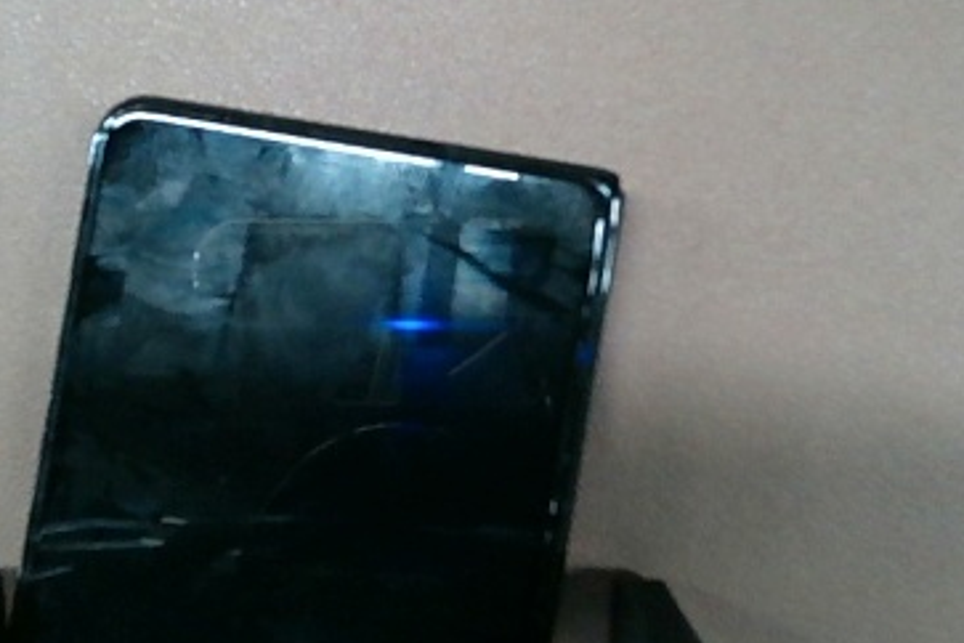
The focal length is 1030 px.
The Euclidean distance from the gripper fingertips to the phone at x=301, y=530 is 0.033m.
